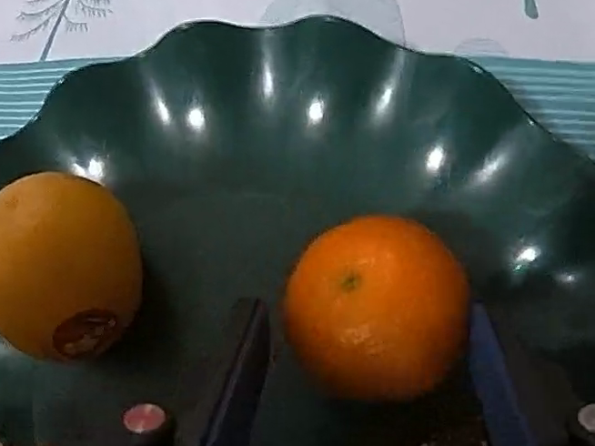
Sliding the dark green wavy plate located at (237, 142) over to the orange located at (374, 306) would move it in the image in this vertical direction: down.
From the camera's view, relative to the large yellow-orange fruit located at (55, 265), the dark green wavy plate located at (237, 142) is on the right.
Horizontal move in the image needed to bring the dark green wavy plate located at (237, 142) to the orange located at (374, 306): right.
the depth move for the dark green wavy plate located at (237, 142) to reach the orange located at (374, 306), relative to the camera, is closer
